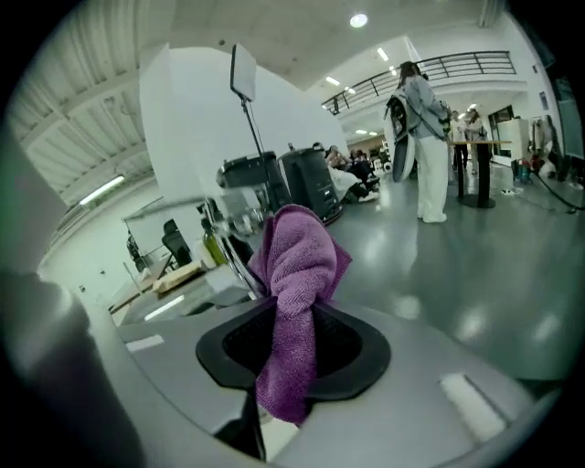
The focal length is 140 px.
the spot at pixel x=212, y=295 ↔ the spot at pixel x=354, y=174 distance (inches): 112.4
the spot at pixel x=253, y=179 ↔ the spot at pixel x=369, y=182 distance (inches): 86.6
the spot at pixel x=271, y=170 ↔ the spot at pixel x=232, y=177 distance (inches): 13.6
